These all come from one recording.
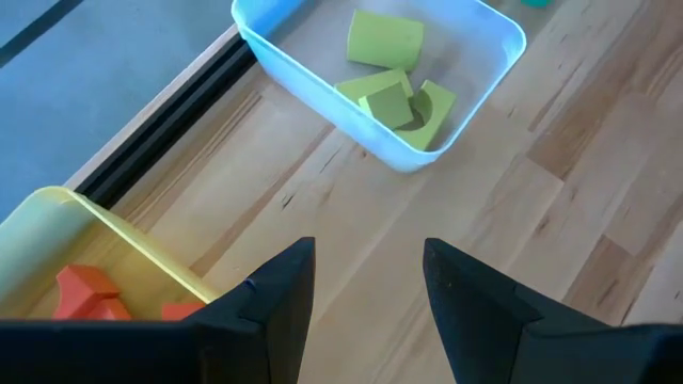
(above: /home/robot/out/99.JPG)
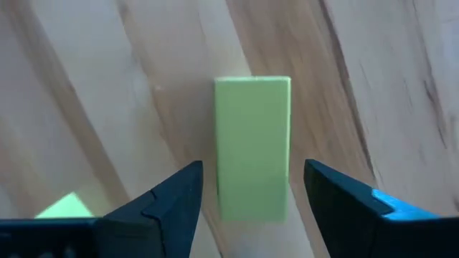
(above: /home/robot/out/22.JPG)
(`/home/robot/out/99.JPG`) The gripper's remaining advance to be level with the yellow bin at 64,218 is 5 inches.
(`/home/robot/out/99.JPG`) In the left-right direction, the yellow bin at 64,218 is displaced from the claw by 8 inches to the left.
